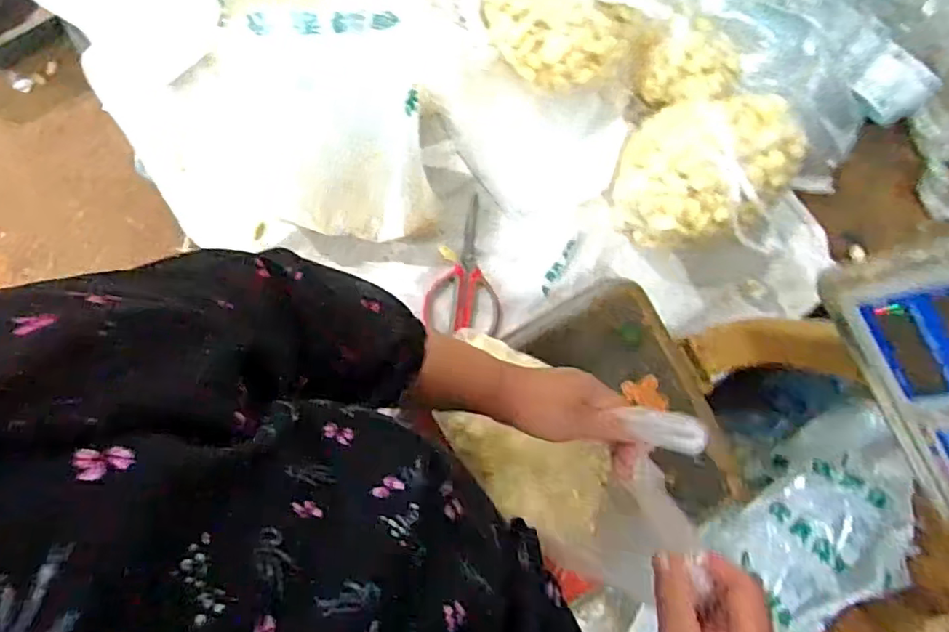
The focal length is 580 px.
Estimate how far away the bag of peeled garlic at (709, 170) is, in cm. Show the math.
Edges: (615, 170), (800, 170)
Actual size ~ 23.0 cm
Size in pixels = 800 - 615 = 185 px
Depth = focal length * actual size / size in pixels = 580 * 23.0 / 185 = 72.1 cm
